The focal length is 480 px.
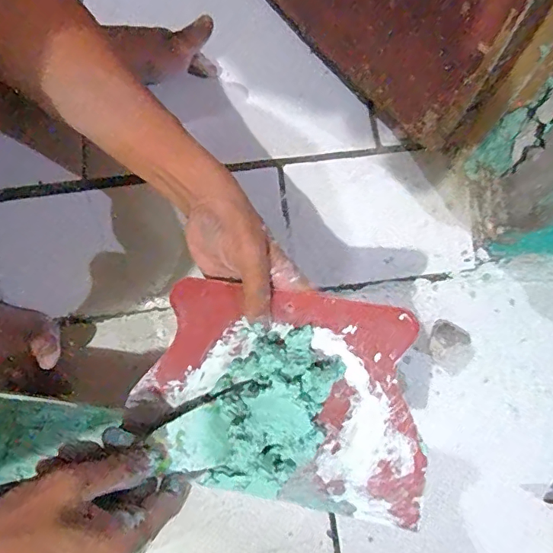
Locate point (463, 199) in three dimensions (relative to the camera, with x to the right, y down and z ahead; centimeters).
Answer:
(19.2, -7.8, 49.1)

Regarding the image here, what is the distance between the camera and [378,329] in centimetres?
32.9

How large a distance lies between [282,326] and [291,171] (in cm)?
19.8

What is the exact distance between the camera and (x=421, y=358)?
19.12 inches

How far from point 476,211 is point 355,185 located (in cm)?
12.8

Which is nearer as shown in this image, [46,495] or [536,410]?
[46,495]

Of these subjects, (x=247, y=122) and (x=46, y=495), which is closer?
(x=46, y=495)

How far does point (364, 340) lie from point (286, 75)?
0.327 meters

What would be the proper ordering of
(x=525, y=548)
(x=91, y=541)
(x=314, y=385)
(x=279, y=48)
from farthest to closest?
(x=279, y=48) > (x=525, y=548) > (x=314, y=385) > (x=91, y=541)

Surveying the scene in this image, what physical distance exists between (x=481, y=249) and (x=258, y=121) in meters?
0.267

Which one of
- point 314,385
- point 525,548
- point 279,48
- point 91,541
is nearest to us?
point 91,541

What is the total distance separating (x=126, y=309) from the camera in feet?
1.627

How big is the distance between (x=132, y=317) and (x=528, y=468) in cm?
41.4

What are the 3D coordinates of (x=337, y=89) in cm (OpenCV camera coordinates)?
(6.5, -20.0, 51.3)

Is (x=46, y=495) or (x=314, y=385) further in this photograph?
(x=314, y=385)

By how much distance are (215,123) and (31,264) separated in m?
0.239

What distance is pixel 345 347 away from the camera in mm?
335

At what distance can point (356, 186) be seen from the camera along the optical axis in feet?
1.588

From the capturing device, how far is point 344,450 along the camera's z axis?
32.8 cm

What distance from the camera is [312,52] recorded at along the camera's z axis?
521 millimetres

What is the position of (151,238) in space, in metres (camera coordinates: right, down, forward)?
(-0.126, -0.038, 0.484)

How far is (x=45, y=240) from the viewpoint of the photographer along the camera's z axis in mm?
488

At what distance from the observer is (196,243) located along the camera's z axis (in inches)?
14.33
